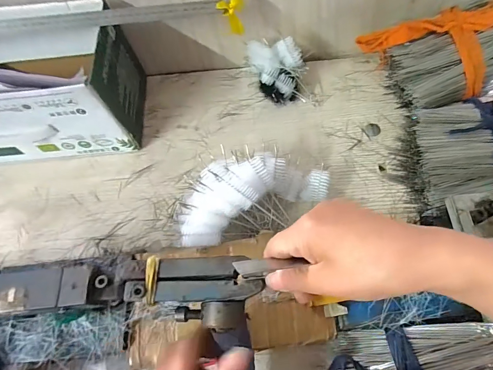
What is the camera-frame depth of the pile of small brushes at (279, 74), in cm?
50.0
